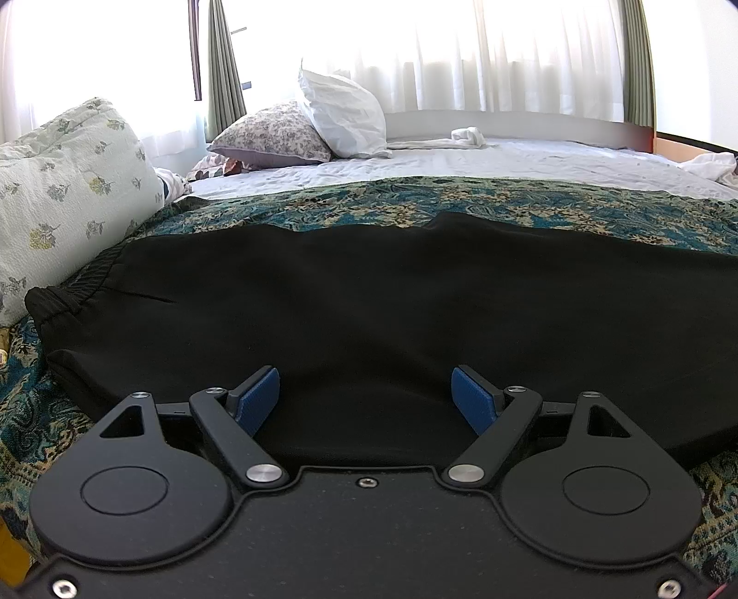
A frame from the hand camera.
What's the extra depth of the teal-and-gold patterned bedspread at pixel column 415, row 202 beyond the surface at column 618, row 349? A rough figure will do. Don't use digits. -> Three hundred four millimetres
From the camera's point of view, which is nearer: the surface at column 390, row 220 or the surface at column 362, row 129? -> The surface at column 390, row 220
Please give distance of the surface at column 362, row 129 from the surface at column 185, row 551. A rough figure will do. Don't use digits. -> One thousand ninety-nine millimetres
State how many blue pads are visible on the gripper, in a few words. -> Two blue pads
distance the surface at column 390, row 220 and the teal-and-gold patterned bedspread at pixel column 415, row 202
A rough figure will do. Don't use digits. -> Eighty-two millimetres
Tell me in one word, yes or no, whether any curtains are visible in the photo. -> Yes
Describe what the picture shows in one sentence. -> A black garment with a gathered waistband lies spread out on a teal-and-gold patterned bedspread in front of a gripper, with pillows and curtained windows behind it.
